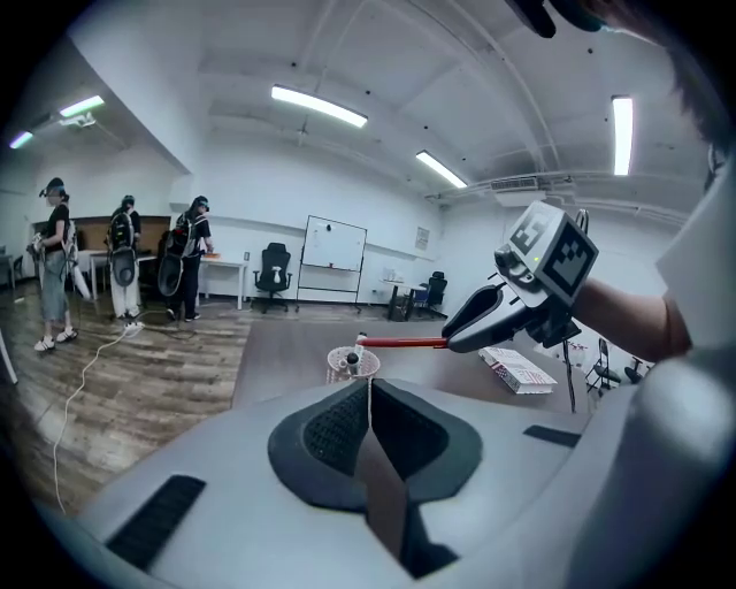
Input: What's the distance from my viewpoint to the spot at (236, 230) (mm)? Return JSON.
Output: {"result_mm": 2492}
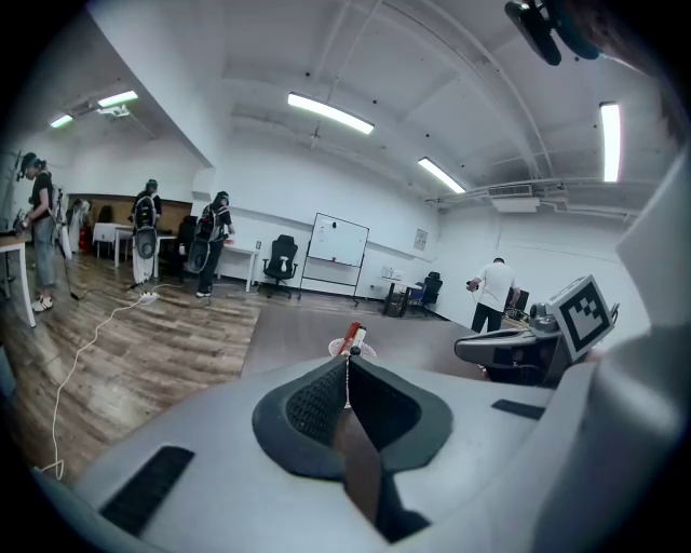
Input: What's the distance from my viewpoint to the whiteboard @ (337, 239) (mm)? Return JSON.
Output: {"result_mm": 3293}
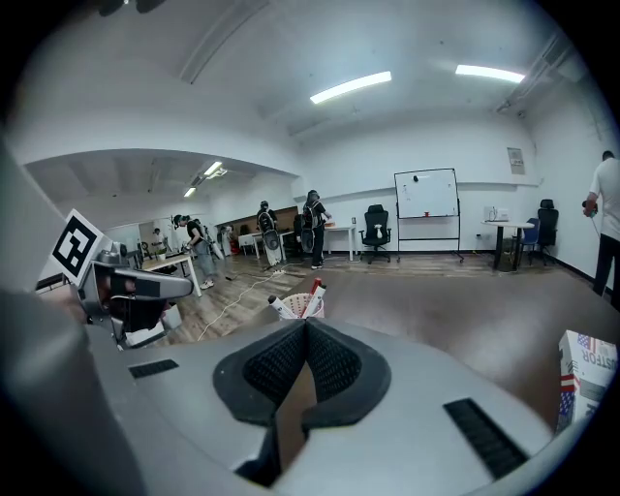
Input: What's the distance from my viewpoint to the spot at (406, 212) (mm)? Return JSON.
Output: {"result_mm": 2506}
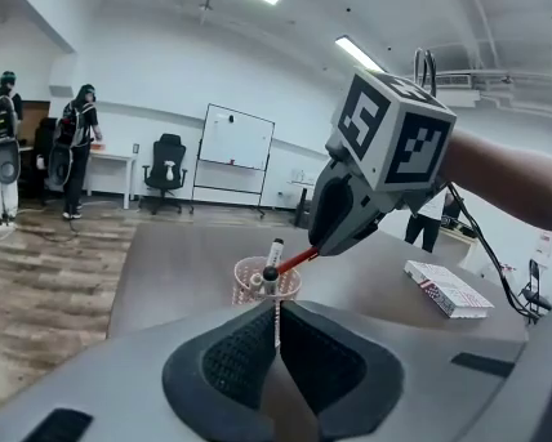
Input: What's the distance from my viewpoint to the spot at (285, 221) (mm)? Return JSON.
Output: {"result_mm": 3613}
